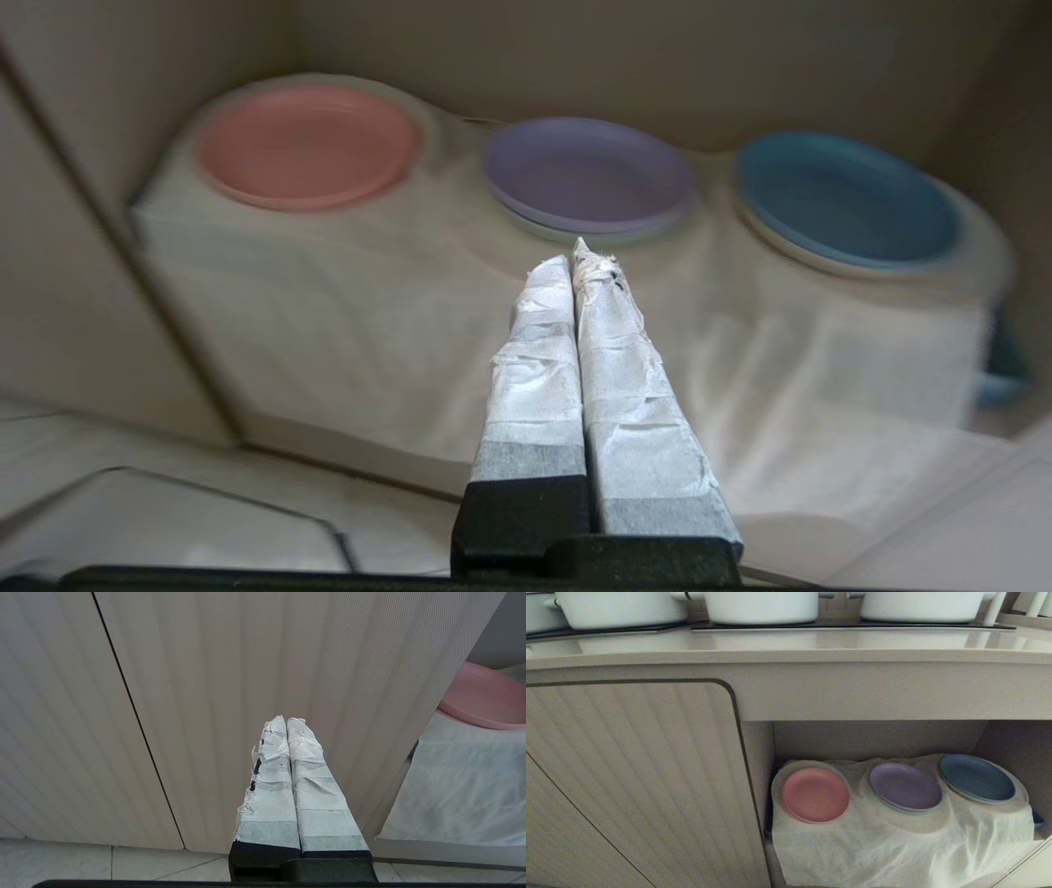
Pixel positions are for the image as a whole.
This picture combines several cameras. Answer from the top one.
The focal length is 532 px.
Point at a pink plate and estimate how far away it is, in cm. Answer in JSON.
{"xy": [307, 147], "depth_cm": 52.2}
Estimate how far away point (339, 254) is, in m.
0.442
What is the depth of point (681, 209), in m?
0.439
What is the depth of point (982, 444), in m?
0.439
